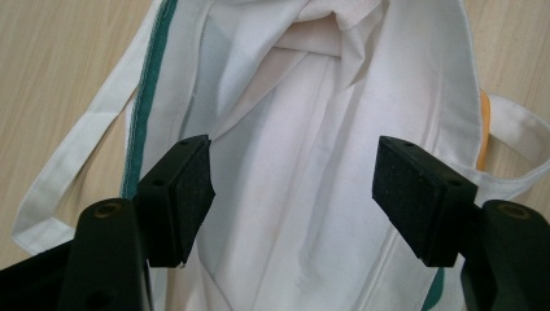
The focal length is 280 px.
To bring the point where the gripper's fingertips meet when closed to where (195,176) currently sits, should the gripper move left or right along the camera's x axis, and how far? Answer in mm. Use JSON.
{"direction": "left", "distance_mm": 35}

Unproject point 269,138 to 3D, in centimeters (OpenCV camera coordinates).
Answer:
(-0.5, -1.4, 22.7)

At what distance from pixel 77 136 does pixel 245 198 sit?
0.162 metres

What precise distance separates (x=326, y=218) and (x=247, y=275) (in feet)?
0.274

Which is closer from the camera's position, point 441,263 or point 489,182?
point 441,263

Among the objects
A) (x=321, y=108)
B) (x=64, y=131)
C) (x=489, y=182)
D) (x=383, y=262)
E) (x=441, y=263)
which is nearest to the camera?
(x=441, y=263)

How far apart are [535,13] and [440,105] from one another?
4.63 inches

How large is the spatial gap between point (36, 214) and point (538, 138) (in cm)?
36.4

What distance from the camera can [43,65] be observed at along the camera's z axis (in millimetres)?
274

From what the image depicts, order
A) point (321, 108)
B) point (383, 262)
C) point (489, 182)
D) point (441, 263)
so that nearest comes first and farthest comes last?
1. point (441, 263)
2. point (489, 182)
3. point (383, 262)
4. point (321, 108)

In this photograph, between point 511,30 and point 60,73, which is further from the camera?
point 60,73

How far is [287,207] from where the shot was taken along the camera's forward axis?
0.221 meters

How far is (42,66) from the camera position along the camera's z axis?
274 millimetres

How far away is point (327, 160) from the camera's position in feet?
0.684

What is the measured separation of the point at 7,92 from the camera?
0.915 ft

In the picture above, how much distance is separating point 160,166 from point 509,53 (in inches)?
9.76

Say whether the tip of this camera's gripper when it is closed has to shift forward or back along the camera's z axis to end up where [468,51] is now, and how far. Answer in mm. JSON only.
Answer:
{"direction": "forward", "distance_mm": 20}

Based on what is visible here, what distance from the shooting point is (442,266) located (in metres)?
0.079

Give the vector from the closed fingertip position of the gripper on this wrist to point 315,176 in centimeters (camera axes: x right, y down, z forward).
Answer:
(2.1, 0.9, 10.1)

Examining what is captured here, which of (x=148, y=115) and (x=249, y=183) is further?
(x=249, y=183)

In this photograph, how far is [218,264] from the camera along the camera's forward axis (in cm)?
22.9

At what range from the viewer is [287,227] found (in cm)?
21.9

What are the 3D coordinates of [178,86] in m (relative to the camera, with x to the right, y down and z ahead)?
(-0.057, -0.041, 0.166)

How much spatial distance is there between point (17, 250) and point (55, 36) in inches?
8.20

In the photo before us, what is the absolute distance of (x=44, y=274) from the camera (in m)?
0.062

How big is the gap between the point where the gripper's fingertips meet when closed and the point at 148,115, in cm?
9.4

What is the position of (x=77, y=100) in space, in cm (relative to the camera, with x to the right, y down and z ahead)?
(-18.8, -5.2, 26.5)
